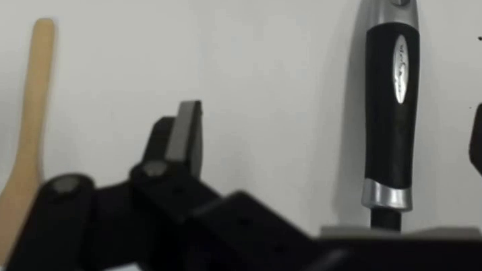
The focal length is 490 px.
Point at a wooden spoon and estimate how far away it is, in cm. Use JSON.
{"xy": [13, 205], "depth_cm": 26.0}
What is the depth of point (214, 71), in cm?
28.6
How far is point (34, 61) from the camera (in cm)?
27.7
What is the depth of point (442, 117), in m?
0.291
